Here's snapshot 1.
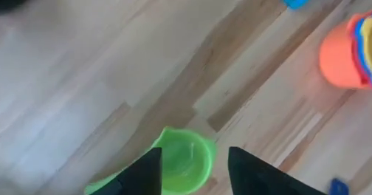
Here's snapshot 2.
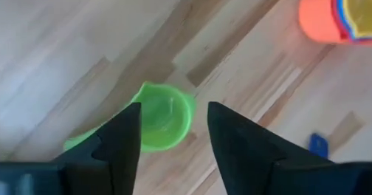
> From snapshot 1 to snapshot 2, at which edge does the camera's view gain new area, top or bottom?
bottom
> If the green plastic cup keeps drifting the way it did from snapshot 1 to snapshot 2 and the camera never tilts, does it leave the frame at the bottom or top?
top
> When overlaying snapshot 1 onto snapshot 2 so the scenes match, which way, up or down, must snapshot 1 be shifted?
up
